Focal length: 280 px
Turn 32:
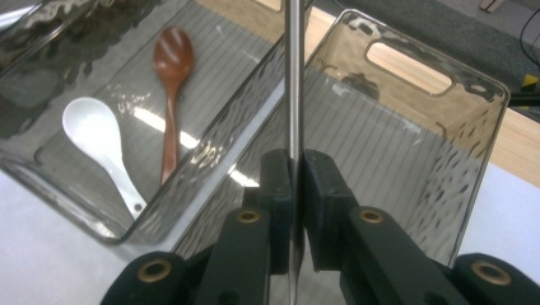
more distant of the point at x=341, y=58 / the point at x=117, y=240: the point at x=341, y=58
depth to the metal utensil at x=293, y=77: 8.6 cm
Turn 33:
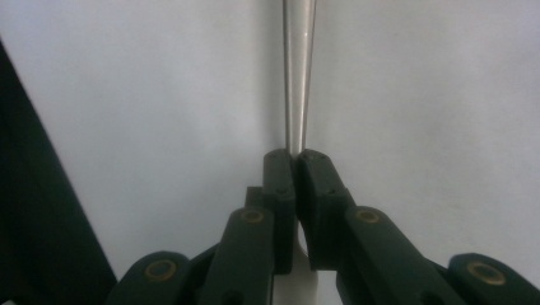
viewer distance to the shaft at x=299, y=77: 8.4 cm
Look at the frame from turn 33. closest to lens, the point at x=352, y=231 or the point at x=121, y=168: the point at x=352, y=231
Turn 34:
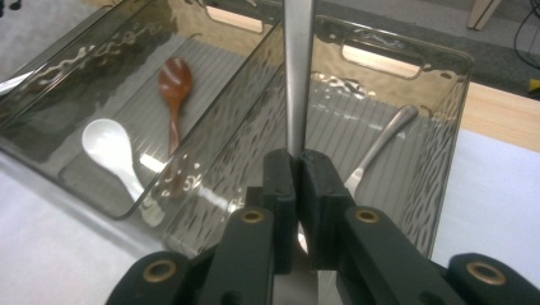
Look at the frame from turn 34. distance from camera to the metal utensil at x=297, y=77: 8.1 cm
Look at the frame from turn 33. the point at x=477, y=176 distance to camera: 13.1 cm
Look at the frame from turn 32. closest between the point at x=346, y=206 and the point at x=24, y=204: the point at x=346, y=206
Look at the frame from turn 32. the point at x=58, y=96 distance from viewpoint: 25.9 cm
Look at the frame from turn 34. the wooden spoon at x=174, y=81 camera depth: 32.0 cm
